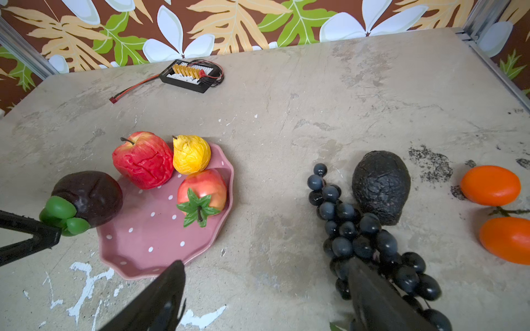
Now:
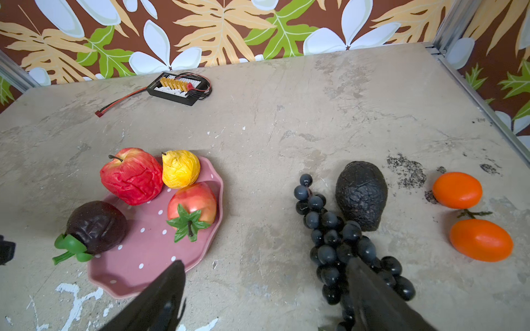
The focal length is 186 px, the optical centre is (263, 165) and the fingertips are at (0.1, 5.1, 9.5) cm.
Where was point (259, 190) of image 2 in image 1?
[271, 179]
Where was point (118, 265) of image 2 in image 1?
[129, 247]
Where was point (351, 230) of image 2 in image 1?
[370, 223]
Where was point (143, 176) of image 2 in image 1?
[154, 160]
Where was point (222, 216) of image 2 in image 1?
[231, 203]
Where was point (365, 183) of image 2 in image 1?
[386, 173]
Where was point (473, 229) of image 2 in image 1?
[509, 228]
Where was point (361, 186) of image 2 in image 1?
[382, 176]
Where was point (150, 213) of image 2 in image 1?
[160, 198]
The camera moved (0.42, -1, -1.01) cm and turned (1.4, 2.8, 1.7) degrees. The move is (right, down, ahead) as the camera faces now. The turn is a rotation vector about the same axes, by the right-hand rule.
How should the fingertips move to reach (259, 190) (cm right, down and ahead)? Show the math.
Same point in image 1: (271, 179)
Lens distortion: small
Without the rotation = (271, 179) rotated by (-1.4, -2.8, -1.7) degrees = (262, 183)
Disparity in y = 183 − 190 = -7 px, too small to triangulate
Depth ≈ 28.7 cm
Right of the camera ≈ -0.6 cm
Down from the camera ≈ 3.7 cm
Offset = (right, down, depth) − fingertips = (-0.6, 3.7, 28.7) − (0.1, 5.1, 9.5) = (-0.7, -1.4, 19.2) cm
Is that point where the fingertips would close? no
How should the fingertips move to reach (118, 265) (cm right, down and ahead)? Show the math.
Same point in image 1: (129, 247)
Lens distortion: small
Without the rotation = (129, 247) rotated by (-1.4, -2.8, -1.7) degrees = (116, 260)
Disparity in y = 260 − 265 = -5 px, too small to triangulate
Depth ≈ 24.5 cm
Right of the camera ≈ -19.2 cm
Down from the camera ≈ 12.4 cm
Offset = (right, down, depth) − fingertips = (-19.2, 12.4, 24.5) − (0.1, 5.1, 9.5) = (-19.3, 7.3, 15.0) cm
Is that point where the fingertips would close? no
